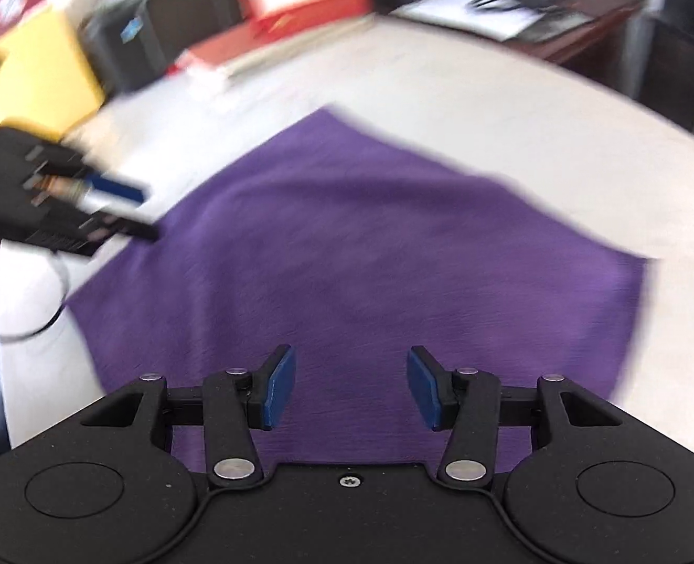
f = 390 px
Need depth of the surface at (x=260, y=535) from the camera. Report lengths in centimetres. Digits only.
4.5
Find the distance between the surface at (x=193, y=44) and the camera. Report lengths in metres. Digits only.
0.577
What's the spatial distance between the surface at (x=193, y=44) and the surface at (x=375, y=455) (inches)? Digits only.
28.0
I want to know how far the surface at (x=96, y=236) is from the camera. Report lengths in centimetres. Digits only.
23.4
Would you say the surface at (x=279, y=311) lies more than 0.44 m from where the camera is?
nope
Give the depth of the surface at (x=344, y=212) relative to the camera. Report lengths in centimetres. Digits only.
29.8
